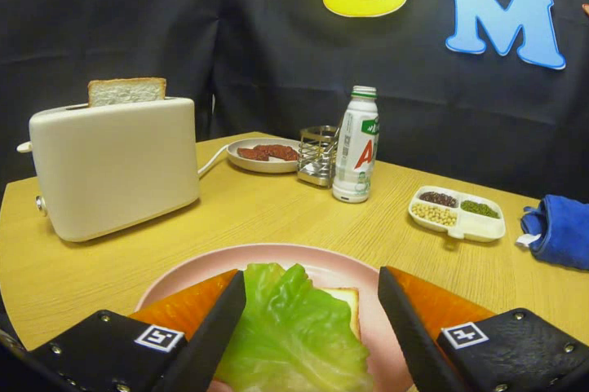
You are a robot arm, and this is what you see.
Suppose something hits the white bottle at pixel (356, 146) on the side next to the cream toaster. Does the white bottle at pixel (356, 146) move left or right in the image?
right
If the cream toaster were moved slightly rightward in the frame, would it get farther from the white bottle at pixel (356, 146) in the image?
no
